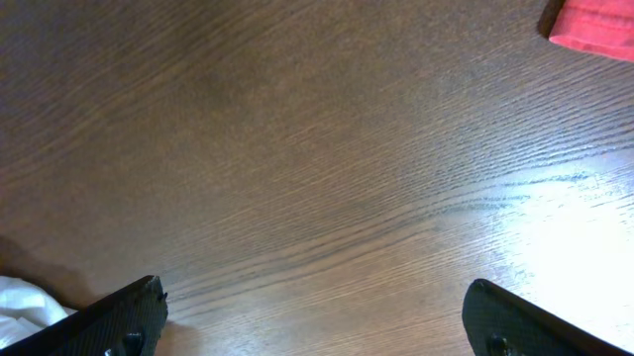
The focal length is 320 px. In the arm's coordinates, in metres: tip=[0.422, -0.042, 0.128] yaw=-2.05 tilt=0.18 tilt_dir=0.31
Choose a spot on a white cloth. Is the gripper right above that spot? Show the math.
White cloth: at (32, 311)
Spot straight below the gripper: (340, 170)
Error right in the image ≈ -0.286 m
Error up in the image ≈ -0.150 m
Image right, in the arm's axes = (cos(yaw), sin(yaw)) = (cos(-2.05), sin(-2.05)) = (-0.461, -0.887)
Image up, in the arm's axes = (-sin(yaw), cos(yaw)) = (0.887, -0.461)
Move = error right × image right + error up × image up = -0.286 × (-0.461, -0.887) + (-0.150) × (0.887, -0.461) = (-0.001, 0.323) m
Goal = tip + move = (0.422, -0.042) + (-0.001, 0.323) = (0.421, 0.281) m
Length of the move = √((-0.001)² + 0.323²) = 0.323 m
Lined up (within 0.02 m)? 0.323 ≥ 0.02, so no
